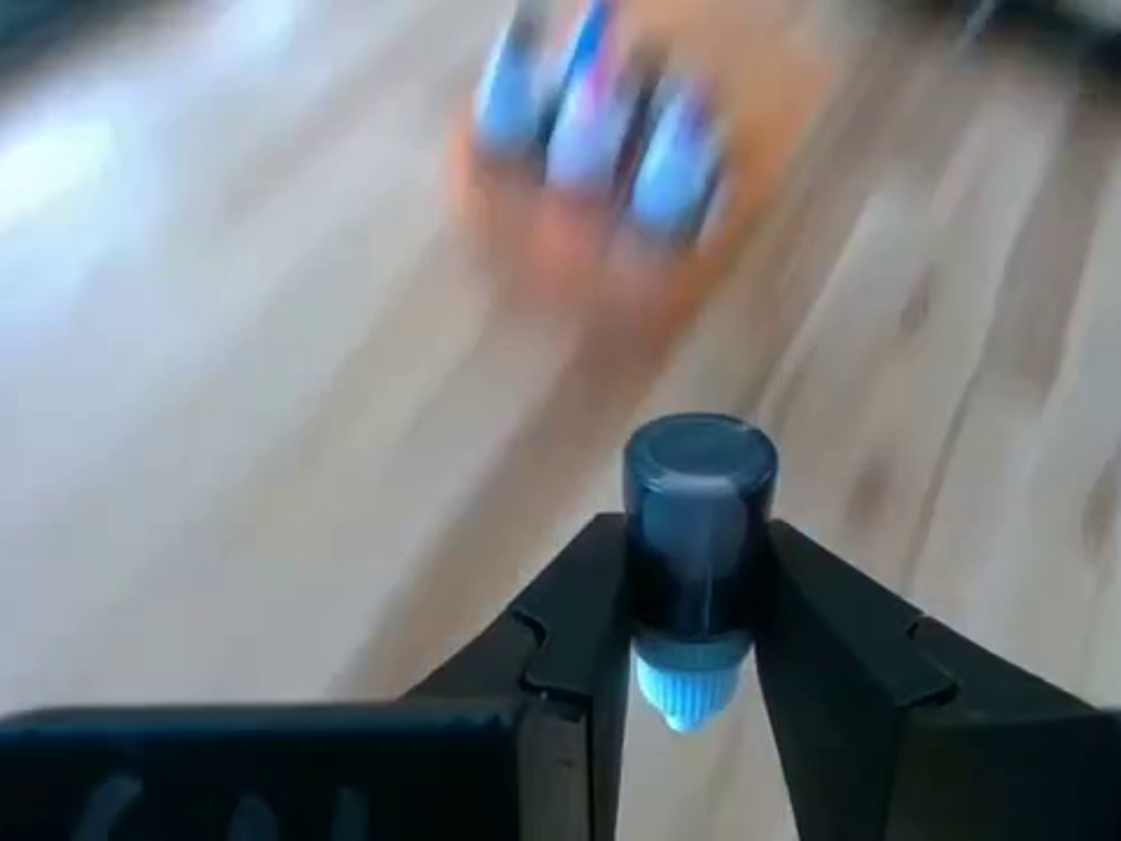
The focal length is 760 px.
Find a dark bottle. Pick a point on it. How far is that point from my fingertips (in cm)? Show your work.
Where the fingertips would meet: pixel (705, 559), depth ~ 11.0 cm
Dark bottle: pixel (699, 543), depth ~ 8.8 cm
Forward = object depth - fingertip depth = 8.8 - 11.0 = -2.2 cm
Right of the fingertips ~ -0.3 cm
Down from the fingertips ~ -0.6 cm
Straight-line distance = sqrt(forward**2 + right**2 + down**2) = sqrt((-2.2)**2 + (-0.3)**2 + (-0.6)**2) = 2.3 cm
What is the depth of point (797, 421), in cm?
35.3
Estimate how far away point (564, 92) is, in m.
0.315
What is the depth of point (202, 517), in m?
0.287
